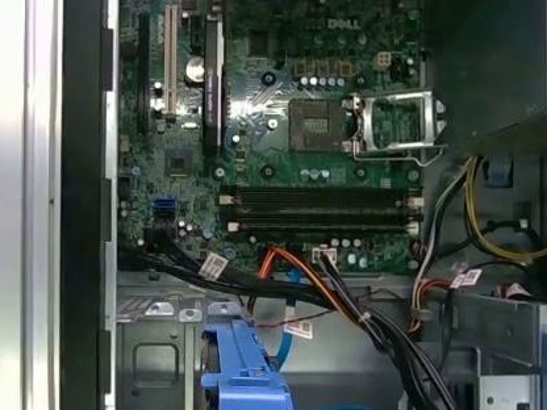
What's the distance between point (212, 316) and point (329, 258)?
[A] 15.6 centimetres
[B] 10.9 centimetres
A
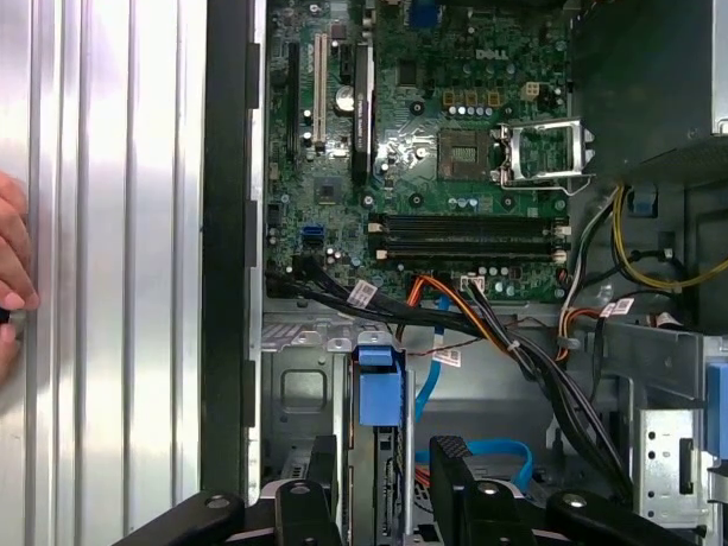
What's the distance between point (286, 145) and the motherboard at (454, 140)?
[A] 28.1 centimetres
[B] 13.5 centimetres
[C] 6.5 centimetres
B
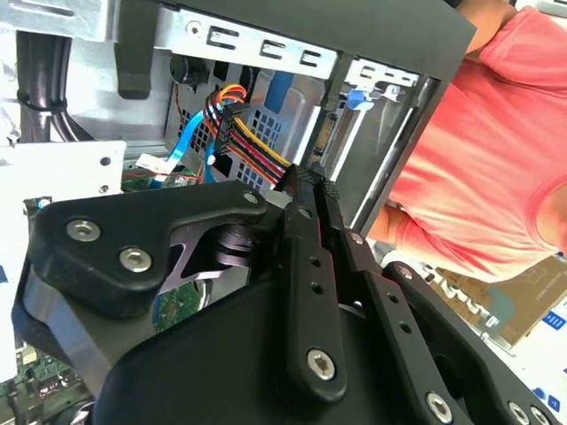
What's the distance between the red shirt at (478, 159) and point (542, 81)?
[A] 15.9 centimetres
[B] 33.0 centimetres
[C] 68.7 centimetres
A
